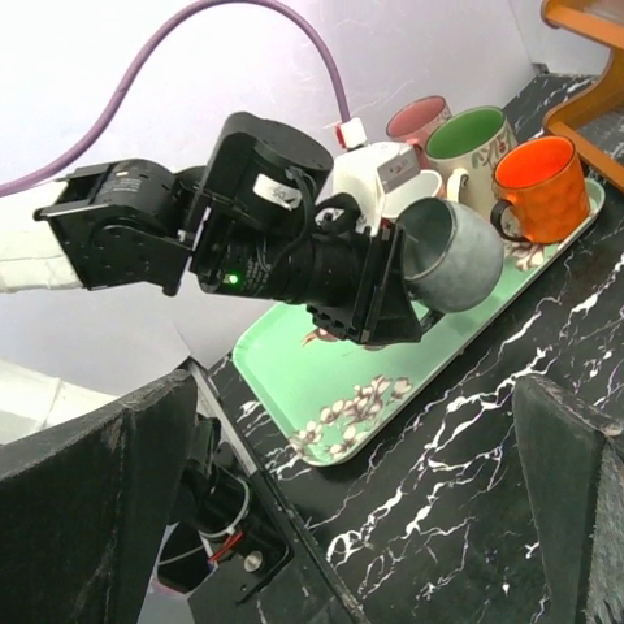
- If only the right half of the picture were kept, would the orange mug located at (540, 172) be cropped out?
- No
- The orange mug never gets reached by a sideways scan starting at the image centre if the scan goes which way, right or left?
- Left
